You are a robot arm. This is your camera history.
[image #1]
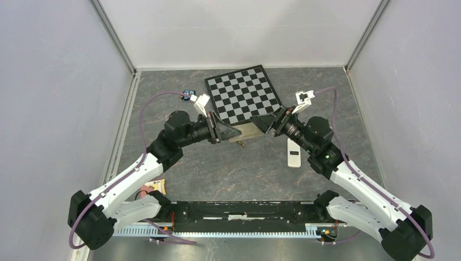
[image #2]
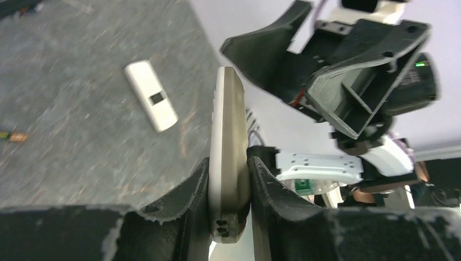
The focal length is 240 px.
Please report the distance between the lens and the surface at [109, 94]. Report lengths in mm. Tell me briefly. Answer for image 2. Somewhere near 383 mm.
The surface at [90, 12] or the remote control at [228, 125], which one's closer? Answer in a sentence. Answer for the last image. The remote control at [228, 125] is closer to the camera.
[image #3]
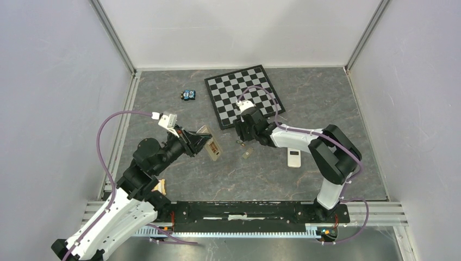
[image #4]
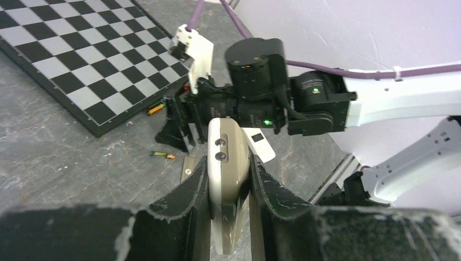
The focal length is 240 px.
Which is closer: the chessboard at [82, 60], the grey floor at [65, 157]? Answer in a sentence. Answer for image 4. The closer one is the grey floor.
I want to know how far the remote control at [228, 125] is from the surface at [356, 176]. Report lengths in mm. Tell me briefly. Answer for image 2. Best guess: 472 mm.
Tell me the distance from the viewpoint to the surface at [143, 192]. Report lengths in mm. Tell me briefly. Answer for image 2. 394 mm, roughly.
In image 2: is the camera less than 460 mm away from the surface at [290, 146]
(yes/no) No
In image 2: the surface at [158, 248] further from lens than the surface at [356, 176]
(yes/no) No
